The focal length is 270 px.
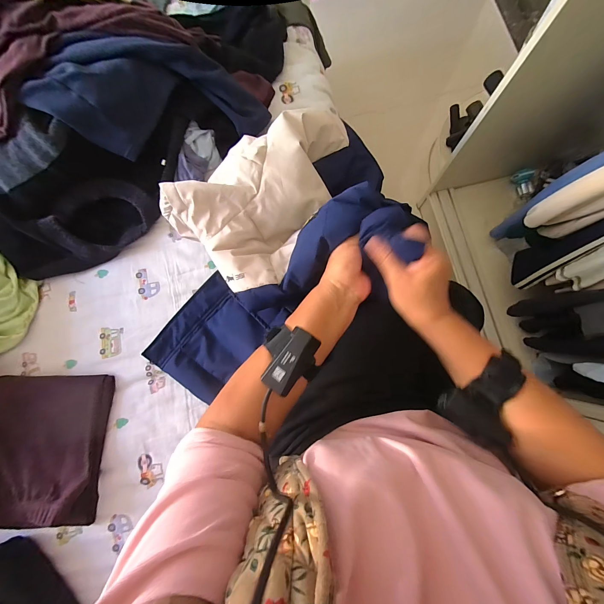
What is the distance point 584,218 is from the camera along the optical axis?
583 mm

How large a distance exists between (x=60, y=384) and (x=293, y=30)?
36.25 inches

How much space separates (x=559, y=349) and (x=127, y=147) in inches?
45.16

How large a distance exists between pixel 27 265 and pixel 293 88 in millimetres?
673

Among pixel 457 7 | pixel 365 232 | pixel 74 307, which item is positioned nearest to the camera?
pixel 365 232

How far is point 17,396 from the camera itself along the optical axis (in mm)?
510

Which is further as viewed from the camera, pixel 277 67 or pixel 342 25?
pixel 342 25

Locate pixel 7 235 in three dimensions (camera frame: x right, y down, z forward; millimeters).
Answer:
(-581, -131, 537)

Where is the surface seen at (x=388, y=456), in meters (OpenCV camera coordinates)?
(0.073, 0.131, 0.231)

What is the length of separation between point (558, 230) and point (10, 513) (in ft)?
3.998

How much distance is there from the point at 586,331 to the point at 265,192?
30.42 inches

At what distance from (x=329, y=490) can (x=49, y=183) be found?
700 millimetres

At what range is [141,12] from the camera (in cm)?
48.9

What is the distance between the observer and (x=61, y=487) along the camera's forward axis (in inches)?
18.44

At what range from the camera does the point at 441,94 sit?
1999 mm

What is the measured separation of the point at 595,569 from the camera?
5.80 inches

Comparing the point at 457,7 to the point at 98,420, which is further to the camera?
the point at 457,7

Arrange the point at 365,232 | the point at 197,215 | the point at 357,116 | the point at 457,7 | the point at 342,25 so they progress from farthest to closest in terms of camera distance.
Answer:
the point at 357,116 > the point at 342,25 > the point at 457,7 > the point at 197,215 > the point at 365,232

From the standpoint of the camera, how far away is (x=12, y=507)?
18.05 inches

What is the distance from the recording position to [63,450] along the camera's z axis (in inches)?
19.39

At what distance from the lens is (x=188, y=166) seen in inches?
21.64

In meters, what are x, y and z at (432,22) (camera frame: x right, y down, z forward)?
(0.810, -1.742, 1.695)
